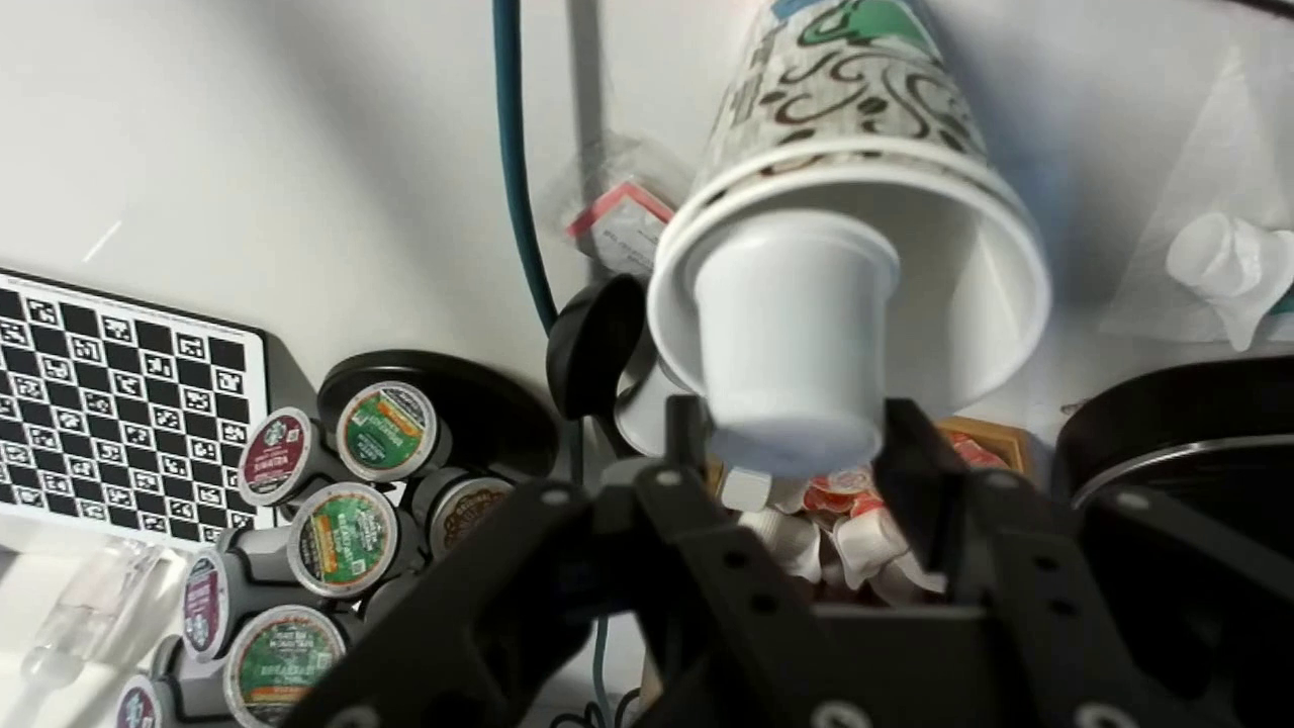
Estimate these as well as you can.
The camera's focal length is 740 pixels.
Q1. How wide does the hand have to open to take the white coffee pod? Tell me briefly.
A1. Something like 4.0 centimeters.

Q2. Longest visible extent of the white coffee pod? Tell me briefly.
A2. I make the white coffee pod about 5.8 centimeters.

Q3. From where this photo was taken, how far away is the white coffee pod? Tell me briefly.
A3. Estimated at 15.1 centimeters.

